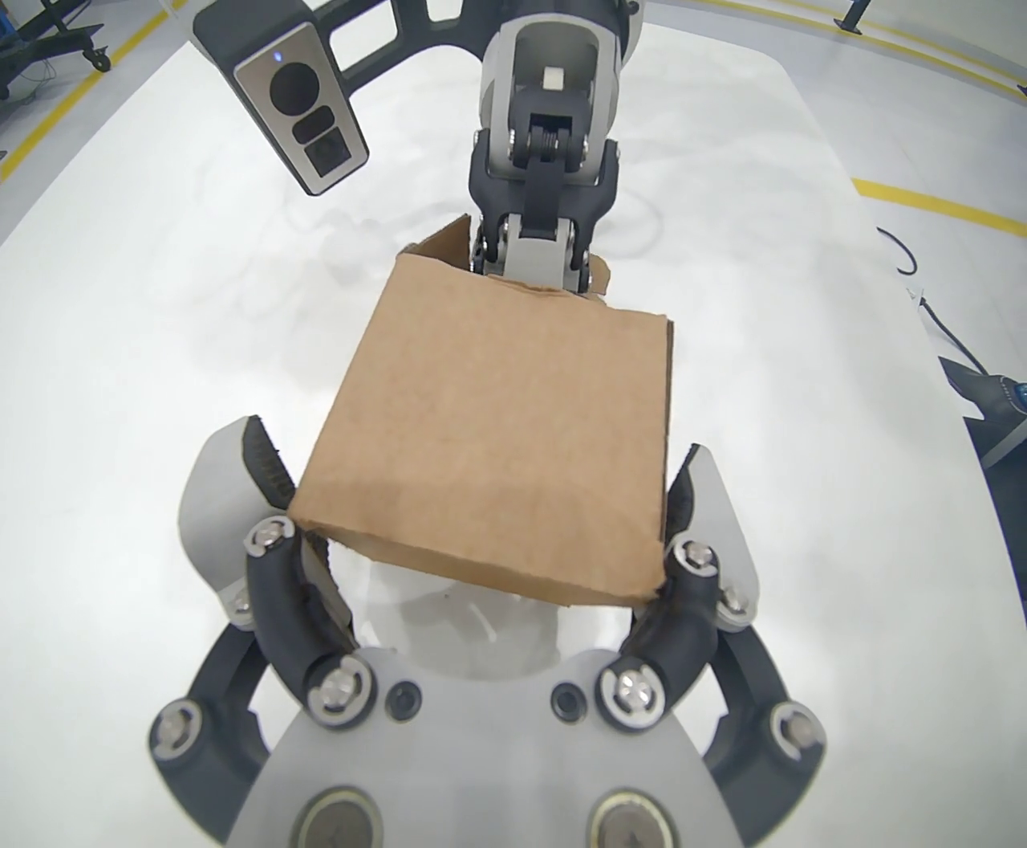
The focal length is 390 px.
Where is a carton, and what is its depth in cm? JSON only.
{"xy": [490, 434], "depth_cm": 9.1}
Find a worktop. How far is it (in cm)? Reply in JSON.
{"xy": [161, 336], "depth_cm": 18.9}
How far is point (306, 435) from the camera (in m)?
0.17
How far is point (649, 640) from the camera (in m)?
0.07
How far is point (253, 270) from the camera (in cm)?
21.1
